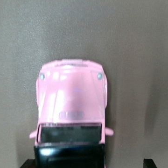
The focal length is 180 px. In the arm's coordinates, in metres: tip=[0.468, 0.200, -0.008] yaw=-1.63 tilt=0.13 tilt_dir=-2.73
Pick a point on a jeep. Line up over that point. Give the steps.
Jeep: pixel (71, 106)
Spot straight below the gripper: (90, 162)
Offset right in the picture ≈ -0.012 m
Offset up in the picture ≈ 0.059 m
Picture right, in the arm's axes = (cos(yaw), sin(yaw)) = (cos(-1.63), sin(-1.63)) = (-0.059, -0.998)
Picture up, in the arm's axes = (-sin(yaw), cos(yaw)) = (0.998, -0.059)
Move = offset right × picture right + offset up × picture up = -0.012 × (-0.059, -0.998) + 0.059 × (0.998, -0.059) = (0.060, 0.008) m
Goal = tip + move = (0.468, 0.200) + (0.060, 0.008) = (0.528, 0.208) m
Distance to move = √(0.060² + 0.008²) = 0.061 m
Already lined up (within 0.02 m)? 0.061 ≥ 0.02, so no
